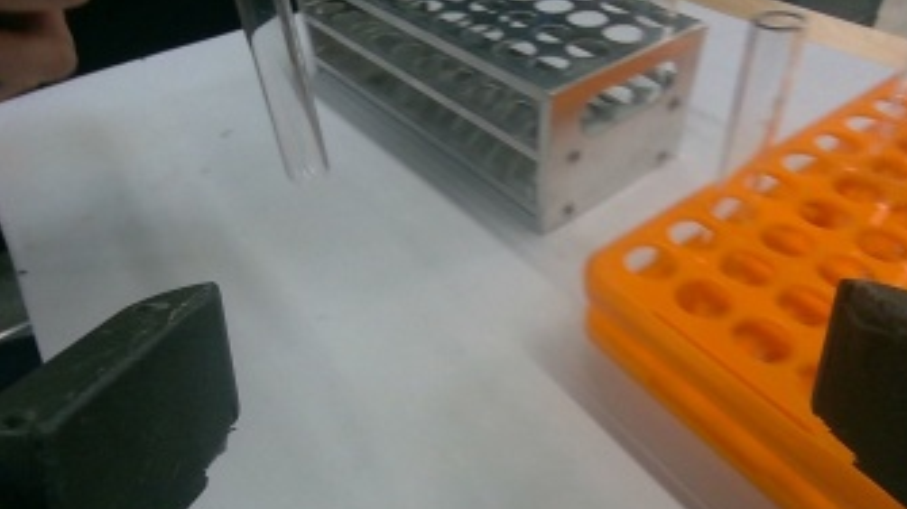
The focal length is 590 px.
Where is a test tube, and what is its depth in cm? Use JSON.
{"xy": [775, 39], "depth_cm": 17.3}
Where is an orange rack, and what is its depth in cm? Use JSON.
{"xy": [886, 198], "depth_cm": 21.8}
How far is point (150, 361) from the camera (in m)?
0.067
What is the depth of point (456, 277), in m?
0.272
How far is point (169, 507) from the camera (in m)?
0.069
